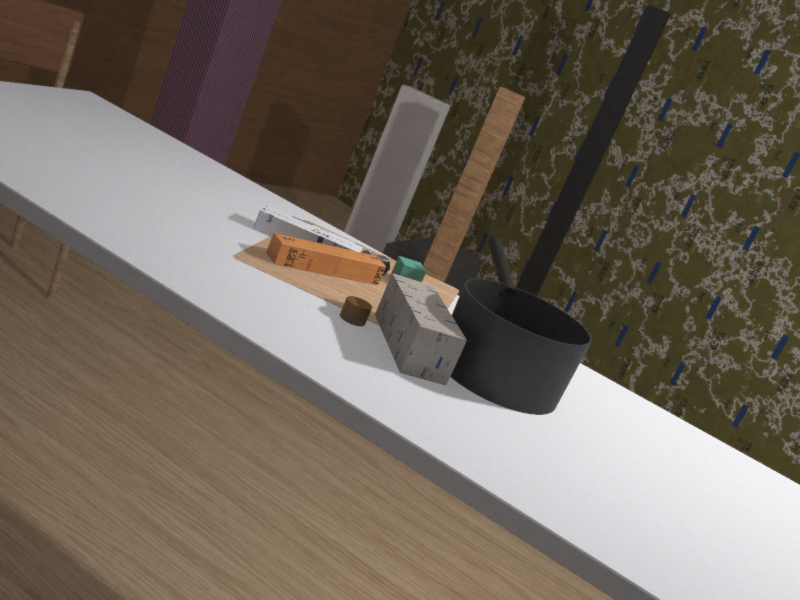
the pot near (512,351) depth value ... 125 cm
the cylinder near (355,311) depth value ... 134 cm
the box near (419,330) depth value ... 123 cm
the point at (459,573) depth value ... 247 cm
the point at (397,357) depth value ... 127 cm
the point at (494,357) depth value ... 126 cm
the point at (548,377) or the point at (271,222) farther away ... the point at (271,222)
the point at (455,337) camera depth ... 124 cm
